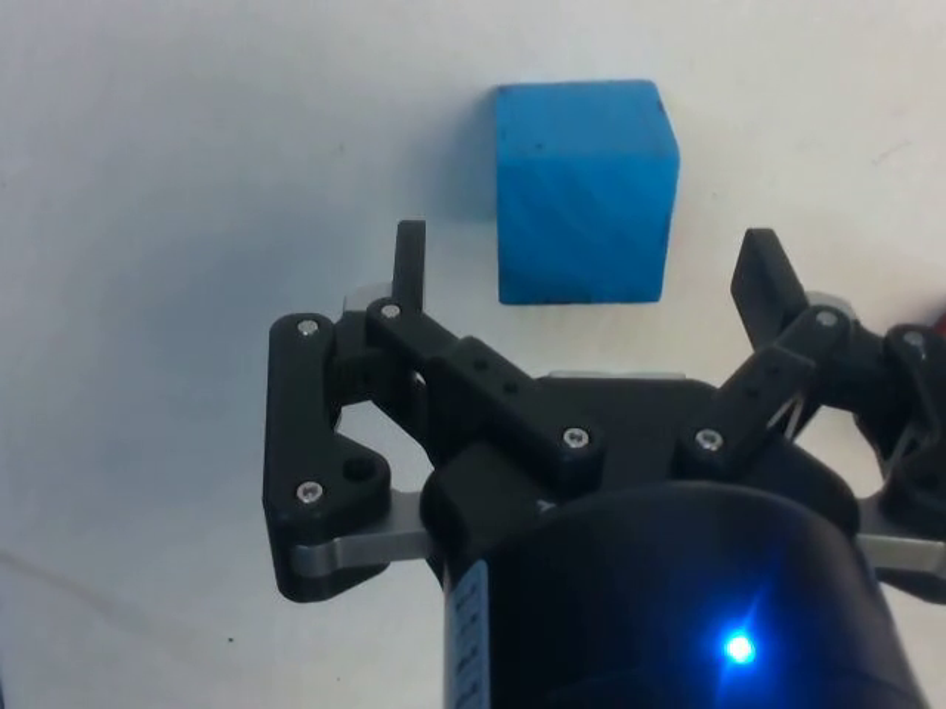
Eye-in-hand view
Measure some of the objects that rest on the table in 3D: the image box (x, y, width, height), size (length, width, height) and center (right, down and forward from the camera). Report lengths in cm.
- blue cube: [495, 81, 185, 223]; [4.8, 4.7, 5.4]; [3.2, -5.2, 27.6] cm

